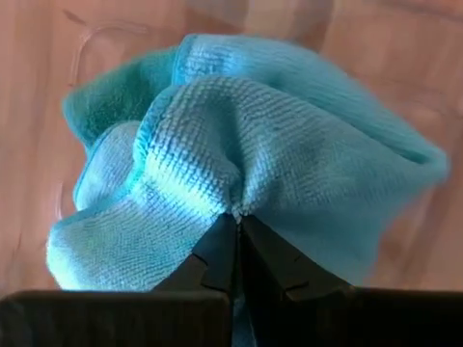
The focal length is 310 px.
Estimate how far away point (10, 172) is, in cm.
20.3
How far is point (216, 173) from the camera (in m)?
0.100
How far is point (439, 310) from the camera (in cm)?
3.5
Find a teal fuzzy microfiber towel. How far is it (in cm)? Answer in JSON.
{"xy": [229, 126], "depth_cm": 10.3}
